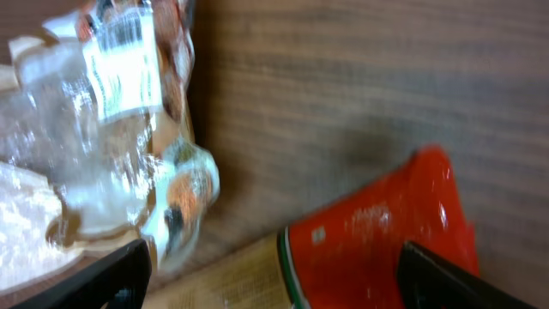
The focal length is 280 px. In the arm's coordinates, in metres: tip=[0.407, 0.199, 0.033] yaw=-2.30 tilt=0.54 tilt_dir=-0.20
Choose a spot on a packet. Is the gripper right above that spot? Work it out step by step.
Packet: pixel (321, 265)
Where the gripper would land: (283, 242)
Gap right in the picture ≈ 0.015 m
Gap up in the picture ≈ -0.005 m
Picture right, in the arm's axes = (cos(yaw), sin(yaw)) = (cos(-2.30), sin(-2.30)) = (-0.666, -0.746)
Picture up, in the arm's axes = (-sin(yaw), cos(yaw)) = (0.746, -0.666)
Move = gap right * picture right + gap up * picture up = 0.015 * (-0.666, -0.746) + (-0.005) * (0.746, -0.666) = (-0.014, -0.008) m
Goal = tip + move = (0.407, 0.199) + (-0.014, -0.008) = (0.393, 0.191) m
Length of the move = sqrt((-0.014)^2 + (-0.008)^2) = 0.016 m
Lined up (within 0.02 m)? 0.016 < 0.02, so yes
